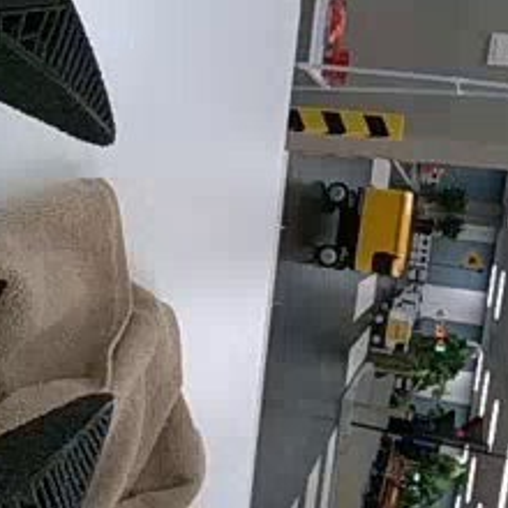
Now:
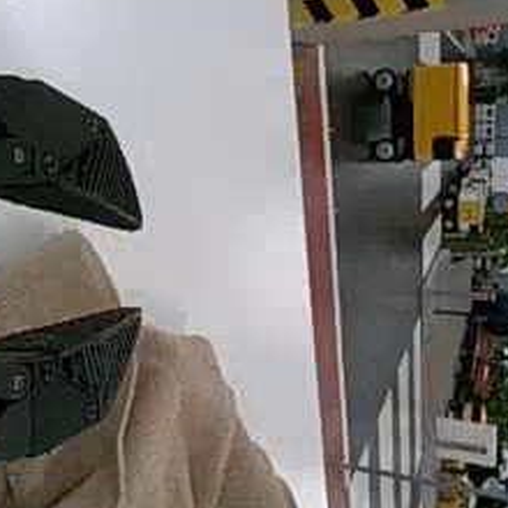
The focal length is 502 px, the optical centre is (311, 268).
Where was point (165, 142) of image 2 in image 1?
[185, 178]
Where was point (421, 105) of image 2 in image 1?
[367, 221]
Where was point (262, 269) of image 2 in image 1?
[230, 312]
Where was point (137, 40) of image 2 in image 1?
[184, 95]
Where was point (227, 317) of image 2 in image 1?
[196, 345]
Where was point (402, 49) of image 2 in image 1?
[358, 170]
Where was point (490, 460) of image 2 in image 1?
out of view
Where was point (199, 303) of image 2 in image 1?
[179, 324]
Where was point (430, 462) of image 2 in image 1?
out of view
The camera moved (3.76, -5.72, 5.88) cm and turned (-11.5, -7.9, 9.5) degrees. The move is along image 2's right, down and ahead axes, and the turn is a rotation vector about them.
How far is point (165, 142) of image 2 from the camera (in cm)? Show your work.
Match in image 1: (185, 178)
Lens distortion: small
Without the rotation = (185, 178) rotated by (11.5, 7.9, -9.5) degrees = (230, 91)
Shift in x = 230 - 165 = 65 px
Pixels from centre = 230 - 311 = -81 px
Depth = (focal length * move right - pixels from centre * move ahead) / shift = (502 * 3.76 - (-81) * 5.88) / 65 = (1887.52 - (-476.28)) / 65 = 2363.8 / 65 = 36.4 cm
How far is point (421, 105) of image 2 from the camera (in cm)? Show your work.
Match in image 1: (367, 221)
Lens distortion: small
Without the rotation = (367, 221) rotated by (11.5, 7.9, -9.5) degrees = (425, 98)
Shift in y = 98 - 105 = -7 px, too small to triangulate
Depth by eye ≈ 389.5 cm
